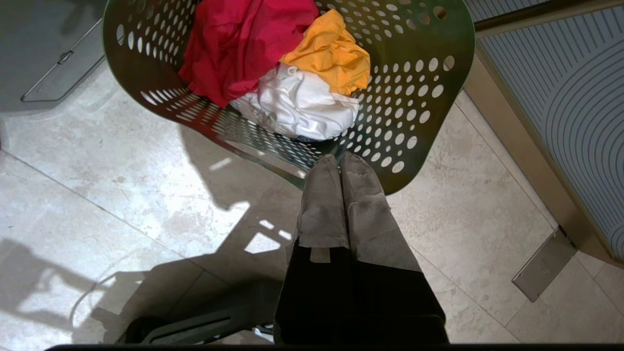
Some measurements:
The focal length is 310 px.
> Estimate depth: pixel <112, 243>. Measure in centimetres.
62.9 cm
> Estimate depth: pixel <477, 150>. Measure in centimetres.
100.6 cm
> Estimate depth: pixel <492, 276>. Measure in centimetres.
106.3 cm
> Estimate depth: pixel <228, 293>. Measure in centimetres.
68.0 cm
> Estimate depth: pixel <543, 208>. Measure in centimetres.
110.5 cm
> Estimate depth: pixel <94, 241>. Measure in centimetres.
62.1 cm
